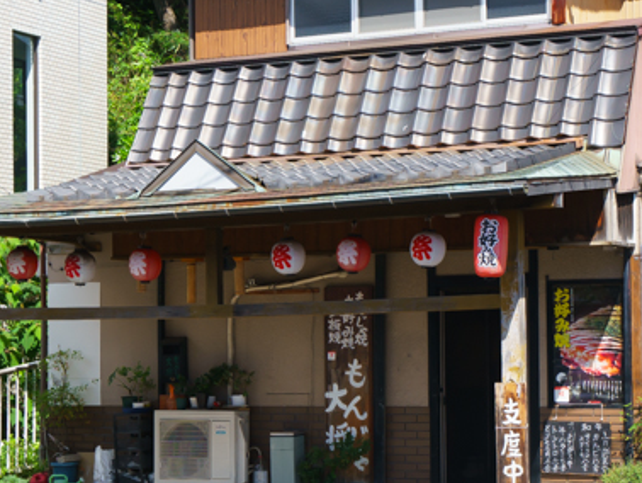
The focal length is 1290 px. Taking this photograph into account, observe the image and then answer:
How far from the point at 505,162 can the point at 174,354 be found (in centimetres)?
625

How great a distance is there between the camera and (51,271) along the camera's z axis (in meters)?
15.0

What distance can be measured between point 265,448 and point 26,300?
4.23 meters

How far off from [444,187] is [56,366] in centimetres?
735

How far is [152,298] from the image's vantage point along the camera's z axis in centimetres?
1630

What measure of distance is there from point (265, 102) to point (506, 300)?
508cm

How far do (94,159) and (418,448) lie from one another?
8797 mm

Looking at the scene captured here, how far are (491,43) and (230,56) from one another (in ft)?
11.4

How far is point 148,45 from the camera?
2874 centimetres

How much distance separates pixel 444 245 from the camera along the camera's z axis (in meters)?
11.7

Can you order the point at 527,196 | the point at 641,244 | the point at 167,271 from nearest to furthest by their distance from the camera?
the point at 527,196 → the point at 641,244 → the point at 167,271

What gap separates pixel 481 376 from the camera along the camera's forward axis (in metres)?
14.9

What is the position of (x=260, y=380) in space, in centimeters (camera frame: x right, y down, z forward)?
(-74, 169, 1573)

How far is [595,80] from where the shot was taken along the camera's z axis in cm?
1349

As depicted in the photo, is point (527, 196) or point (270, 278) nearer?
point (527, 196)

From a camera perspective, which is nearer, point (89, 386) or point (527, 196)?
point (527, 196)

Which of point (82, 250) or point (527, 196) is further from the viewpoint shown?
point (82, 250)

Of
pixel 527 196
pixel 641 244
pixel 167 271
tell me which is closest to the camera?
pixel 527 196

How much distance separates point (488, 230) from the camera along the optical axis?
10.9 meters

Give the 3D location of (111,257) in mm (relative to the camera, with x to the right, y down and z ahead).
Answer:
(-2542, 199, 15707)

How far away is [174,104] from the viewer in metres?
15.7

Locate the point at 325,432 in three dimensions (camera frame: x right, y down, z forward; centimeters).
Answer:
(5, 228, 1529)

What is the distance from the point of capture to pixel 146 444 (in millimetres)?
15905
